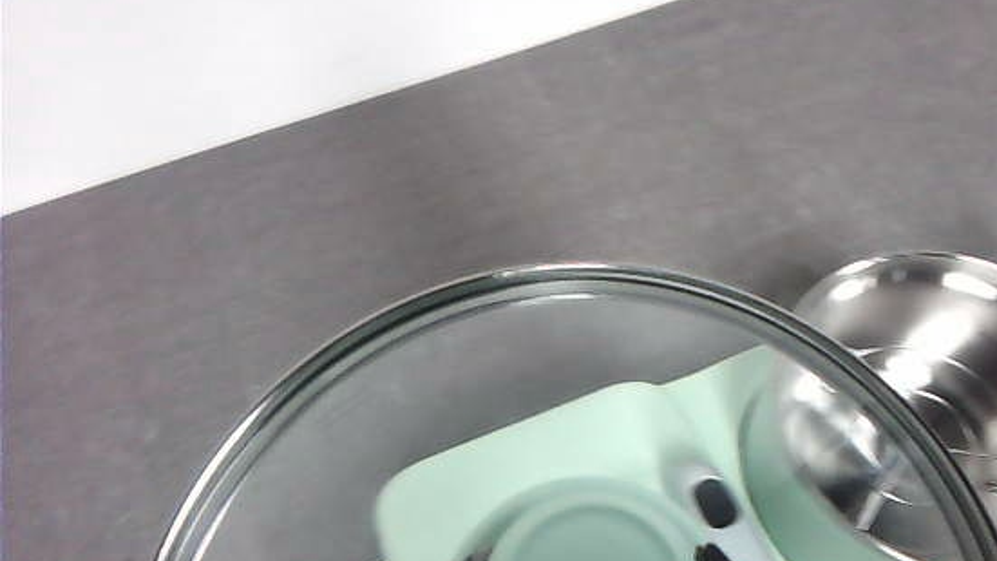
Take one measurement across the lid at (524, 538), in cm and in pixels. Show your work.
Real span ≈ 15.9 cm
Endpoints: (167, 538), (994, 538)
Span in the image = 994 - 167 = 827 px
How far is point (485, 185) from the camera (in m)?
0.58
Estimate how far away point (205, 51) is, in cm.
52.4
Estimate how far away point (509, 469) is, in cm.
40.3
